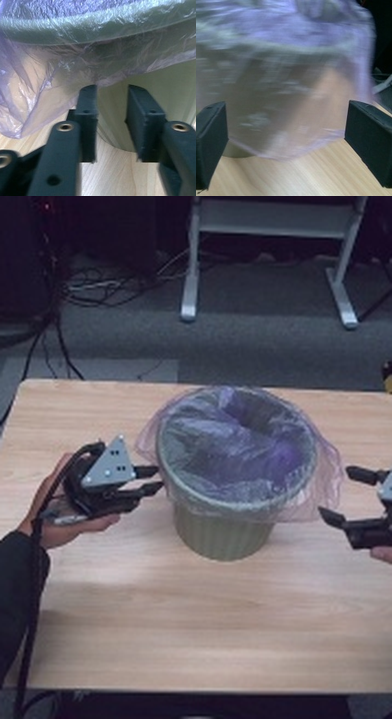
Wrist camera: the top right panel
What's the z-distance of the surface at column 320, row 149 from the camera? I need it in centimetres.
31.4 cm
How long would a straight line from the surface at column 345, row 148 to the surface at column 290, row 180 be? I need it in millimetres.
128 mm
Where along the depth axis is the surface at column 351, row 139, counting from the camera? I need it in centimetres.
10.1 cm
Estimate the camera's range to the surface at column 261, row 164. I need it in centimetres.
25.8 cm
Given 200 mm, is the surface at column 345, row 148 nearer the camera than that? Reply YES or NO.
NO
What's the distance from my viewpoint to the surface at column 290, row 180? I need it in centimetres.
25.8 cm
